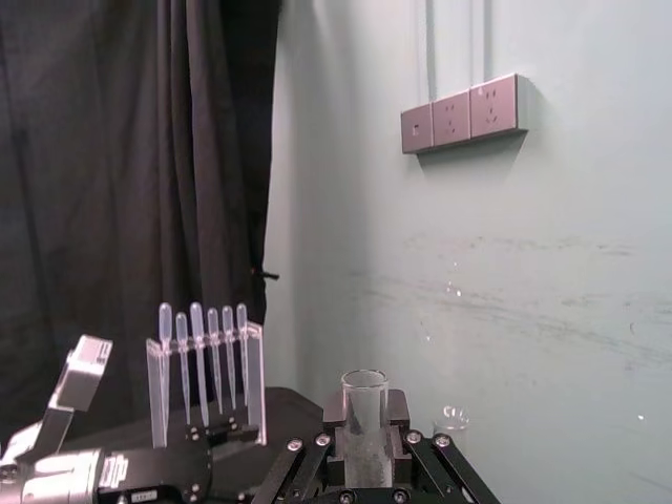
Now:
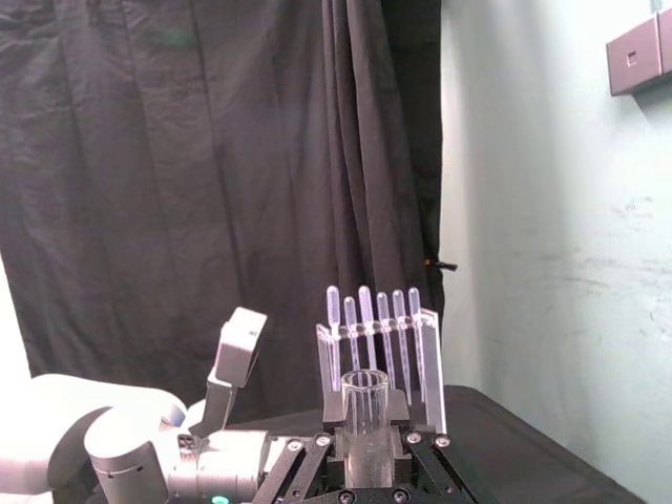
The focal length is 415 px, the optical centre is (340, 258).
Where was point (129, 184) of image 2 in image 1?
out of view
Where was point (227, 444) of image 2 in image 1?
[57, 467]
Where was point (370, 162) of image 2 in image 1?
[202, 176]
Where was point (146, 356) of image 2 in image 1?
out of view
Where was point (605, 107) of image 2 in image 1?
[399, 159]
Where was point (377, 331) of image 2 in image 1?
[207, 344]
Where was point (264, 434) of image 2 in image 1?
[98, 451]
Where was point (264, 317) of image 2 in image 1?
[108, 344]
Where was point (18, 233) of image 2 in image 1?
out of view
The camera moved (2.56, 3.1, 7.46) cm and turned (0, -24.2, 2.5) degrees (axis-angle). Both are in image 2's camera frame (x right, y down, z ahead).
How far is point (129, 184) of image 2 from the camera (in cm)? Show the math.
Same point in image 1: out of view, so can't triangulate
Estimated depth ≈ 118.5 cm
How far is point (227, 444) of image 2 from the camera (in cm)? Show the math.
Same point in image 1: (57, 467)
Lens distortion: small
Corrected for the turn = (57, 467) rotated by (0, 24.2, -2.5) degrees = (273, 441)
Parallax in x = 273 - 227 = 46 px
Pixels from centre = 273 - 340 = -67 px
Depth = (focal length × move right - pixels from centre × move ahead) / parallax = (415 × 2.56 - (-67) × 7.46) / 46 = (1062.4 - (-499.82)) / 46 = 1562.22 / 46 = 34.0 cm
